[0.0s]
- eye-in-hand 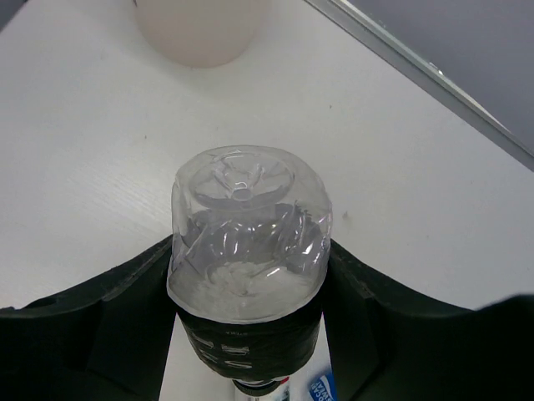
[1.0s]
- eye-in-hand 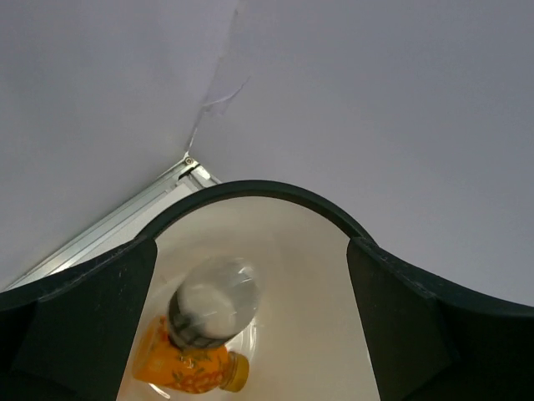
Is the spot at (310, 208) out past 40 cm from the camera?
Nope
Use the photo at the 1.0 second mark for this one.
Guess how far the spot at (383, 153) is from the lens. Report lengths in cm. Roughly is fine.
Around 26 cm
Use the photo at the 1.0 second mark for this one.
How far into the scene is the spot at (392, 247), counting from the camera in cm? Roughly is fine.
Around 33 cm
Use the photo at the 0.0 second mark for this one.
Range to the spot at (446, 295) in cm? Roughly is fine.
Around 49 cm
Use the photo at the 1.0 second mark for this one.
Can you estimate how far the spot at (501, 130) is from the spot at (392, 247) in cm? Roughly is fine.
Around 16 cm
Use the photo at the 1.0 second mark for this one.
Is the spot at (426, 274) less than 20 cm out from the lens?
Yep
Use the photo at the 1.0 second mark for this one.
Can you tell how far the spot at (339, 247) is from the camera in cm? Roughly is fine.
Around 24 cm
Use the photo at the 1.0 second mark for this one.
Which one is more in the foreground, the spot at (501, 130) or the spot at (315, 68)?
The spot at (501, 130)
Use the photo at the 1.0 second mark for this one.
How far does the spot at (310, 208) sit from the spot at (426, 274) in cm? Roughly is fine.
Around 13 cm
